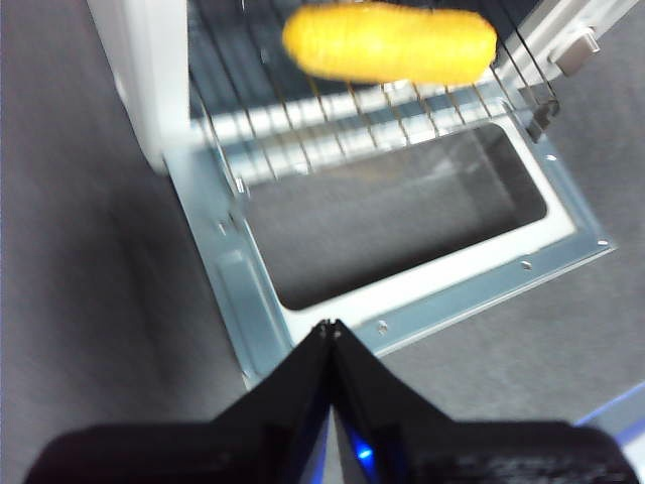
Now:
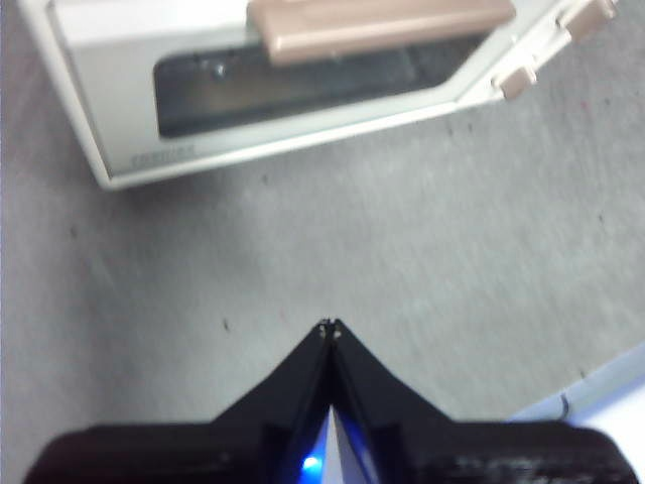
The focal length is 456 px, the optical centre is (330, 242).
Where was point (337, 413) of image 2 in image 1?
on the gripper
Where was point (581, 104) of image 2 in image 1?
[626, 91]
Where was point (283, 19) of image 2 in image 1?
out of view
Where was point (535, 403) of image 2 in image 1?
[619, 403]
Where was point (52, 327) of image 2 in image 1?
[92, 322]
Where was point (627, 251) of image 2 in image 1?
out of view
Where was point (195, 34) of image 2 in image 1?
out of view
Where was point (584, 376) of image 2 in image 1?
out of view
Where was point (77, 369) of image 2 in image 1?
[119, 369]
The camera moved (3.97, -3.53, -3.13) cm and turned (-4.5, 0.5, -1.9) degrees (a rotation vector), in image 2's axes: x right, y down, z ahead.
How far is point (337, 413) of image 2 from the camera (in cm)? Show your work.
In image 1: it moves with the camera, so can't triangulate
Depth ≈ 11.0 cm
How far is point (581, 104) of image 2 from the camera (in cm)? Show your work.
In image 1: (626, 91)
Lens distortion: small
With the camera's turn undone = (626, 91) rotated by (4.5, -0.5, 1.9) degrees = (634, 61)
Disparity in x = 634 − 581 = 53 px
Pixels from centre = 634 − 330 = 304 px
Depth = (focal length × move right − pixels from centre × move ahead) / disparity = (456 × 3.97 − 304 × (-3.13)) / 53 = (1810.32 − (-951.52)) / 53 = 2761.84 / 53 = 52.1 cm
